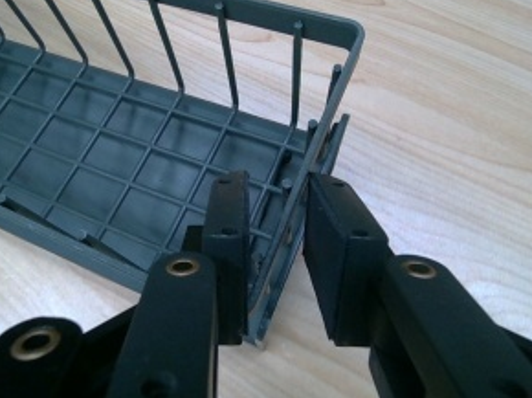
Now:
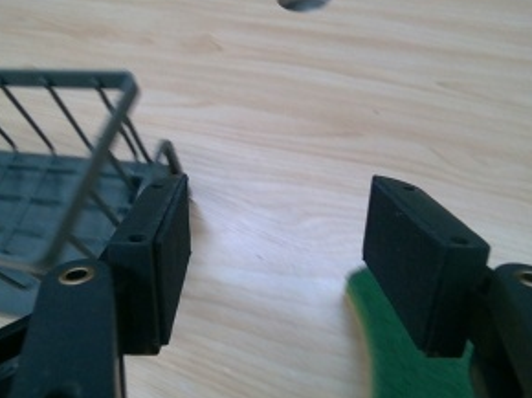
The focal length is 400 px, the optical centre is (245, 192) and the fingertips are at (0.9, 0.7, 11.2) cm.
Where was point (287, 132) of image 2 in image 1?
[462, 150]
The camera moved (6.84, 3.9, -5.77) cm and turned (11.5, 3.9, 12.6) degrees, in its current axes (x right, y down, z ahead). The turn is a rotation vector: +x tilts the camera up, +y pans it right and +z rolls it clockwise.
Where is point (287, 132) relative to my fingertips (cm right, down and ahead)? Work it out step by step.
In image 1: (462, 150)
Lens distortion: small
Corrected for the turn = (462, 150) rotated by (-11.5, -3.9, -12.6) degrees = (421, 189)
Disparity in x = 421 − 287 = 134 px
Pixels from centre = 421 − 245 = 176 px
Depth = (focal length × move right − pixels from centre × move ahead) ÷ disparity = (400 × 6.84 − 176 × (-5.77)) ÷ 134 = (2736 − (-1015.52)) ÷ 134 = 3751.52 ÷ 134 = 28.0 cm
Right of the camera = (x − centre x) × depth ÷ focal length = (287 − 245) × 28.0 ÷ 400 = 2.9 cm
Down from the camera = (y − centre y) × depth ÷ focal length = (132 − 192) × 28.0 ÷ 400 = -4.2 cm
Offset = (right, down, depth) − fingertips = (2.9, -4.2, 28.0) − (0.9, 0.7, 11.2) = (2.0, -4.9, 16.8) cm
Is that point where the fingertips would close? no
